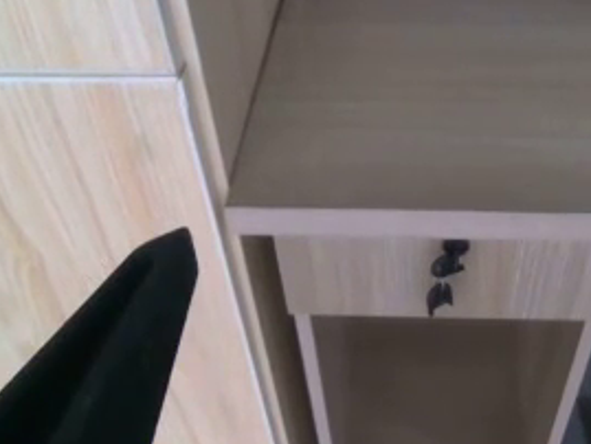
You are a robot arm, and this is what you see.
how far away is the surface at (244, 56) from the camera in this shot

The depth is 23.2 inches.

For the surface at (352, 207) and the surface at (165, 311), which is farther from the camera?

That would be the surface at (352, 207).

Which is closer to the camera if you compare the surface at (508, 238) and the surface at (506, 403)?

The surface at (508, 238), it seems.

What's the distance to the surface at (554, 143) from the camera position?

Its depth is about 21.7 inches.

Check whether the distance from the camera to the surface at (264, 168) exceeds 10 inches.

yes

